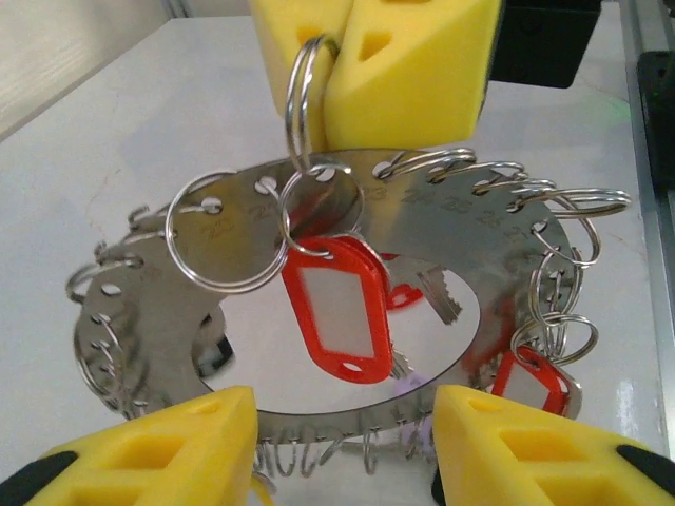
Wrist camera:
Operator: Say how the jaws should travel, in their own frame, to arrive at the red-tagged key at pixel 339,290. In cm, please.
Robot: Left: 0.1 centimetres, then up: 2.0 centimetres, then forward: 1.8 centimetres.
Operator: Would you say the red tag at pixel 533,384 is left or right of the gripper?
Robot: Right.
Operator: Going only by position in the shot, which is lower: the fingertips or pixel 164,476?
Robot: Pixel 164,476.
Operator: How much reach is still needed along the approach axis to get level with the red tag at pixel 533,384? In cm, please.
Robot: 2.3 centimetres.
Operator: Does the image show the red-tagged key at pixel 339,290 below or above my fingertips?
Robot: Above.
